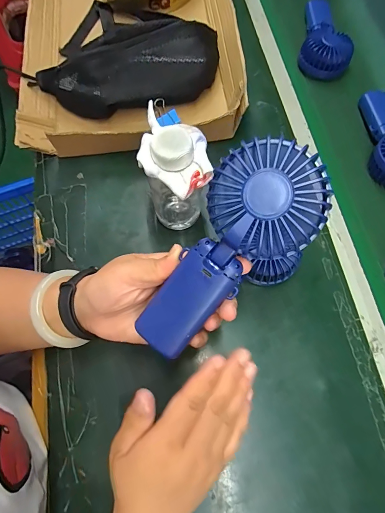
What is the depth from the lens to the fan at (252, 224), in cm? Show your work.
Edges: (287, 139), (171, 358)
True span across the line of sight ≈ 18.5 cm
Apparent span = sqrt((287 - 171)^2 + (358 - 139)^2) = 248 px
Focal length ≈ 300 px
Depth = focal length * true span / apparent span = 300 * 18.5 / 248 = 22.4 cm
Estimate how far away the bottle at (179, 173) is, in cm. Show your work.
Edges: (187, 124), (164, 226)
True span across the line of sight ≈ 12.6 cm
Apparent span = sqrt((187 - 164)^2 + (226 - 124)^2) = 105 px
Depth = focal length * true span / apparent span = 300 * 12.6 / 105 = 36.0 cm
